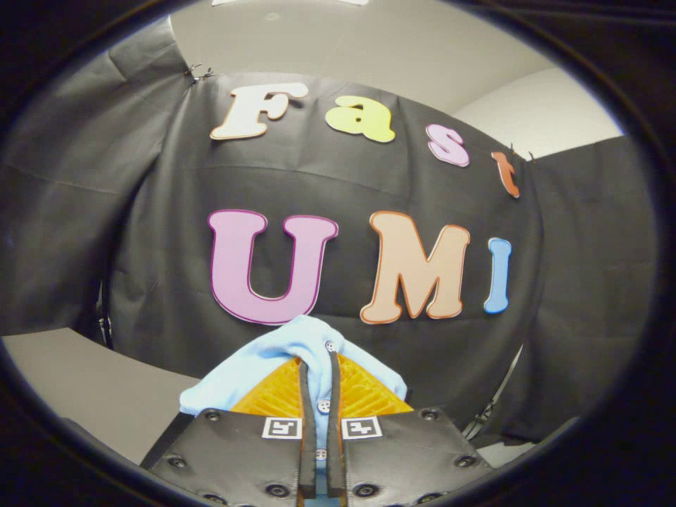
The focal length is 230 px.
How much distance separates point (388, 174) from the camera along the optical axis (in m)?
0.594

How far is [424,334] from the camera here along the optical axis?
549 mm

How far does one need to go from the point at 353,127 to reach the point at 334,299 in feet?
1.888

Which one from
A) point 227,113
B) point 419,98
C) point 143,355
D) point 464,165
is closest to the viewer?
point 143,355

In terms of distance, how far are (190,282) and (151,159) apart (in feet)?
1.461

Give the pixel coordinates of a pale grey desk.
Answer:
[82,380]

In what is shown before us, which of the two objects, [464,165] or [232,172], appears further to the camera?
[464,165]

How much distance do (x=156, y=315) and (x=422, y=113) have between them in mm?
1180

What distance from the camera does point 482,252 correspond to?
2.041ft

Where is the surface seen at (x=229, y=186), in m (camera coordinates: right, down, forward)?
(-0.273, -0.197, 0.518)

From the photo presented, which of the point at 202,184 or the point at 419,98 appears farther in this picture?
the point at 419,98

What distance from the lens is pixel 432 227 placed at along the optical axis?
0.587m

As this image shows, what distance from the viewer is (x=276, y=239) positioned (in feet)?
1.707

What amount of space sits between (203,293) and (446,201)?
723 millimetres

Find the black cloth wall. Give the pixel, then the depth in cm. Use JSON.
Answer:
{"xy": [152, 232], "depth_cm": 46.7}

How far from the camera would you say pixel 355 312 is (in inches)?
20.57

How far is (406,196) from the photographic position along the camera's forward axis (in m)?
0.590

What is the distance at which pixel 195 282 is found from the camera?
1.588ft

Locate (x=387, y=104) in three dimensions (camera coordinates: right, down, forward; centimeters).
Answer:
(19.1, -63.3, 66.7)
